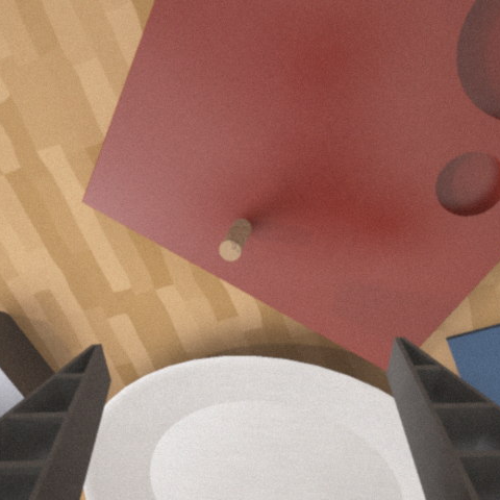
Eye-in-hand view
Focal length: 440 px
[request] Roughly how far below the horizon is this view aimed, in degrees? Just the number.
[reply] 64
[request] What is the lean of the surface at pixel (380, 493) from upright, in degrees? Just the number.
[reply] 90
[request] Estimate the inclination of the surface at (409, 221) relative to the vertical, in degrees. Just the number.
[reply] 90
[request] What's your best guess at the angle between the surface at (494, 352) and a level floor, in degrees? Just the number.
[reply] 0
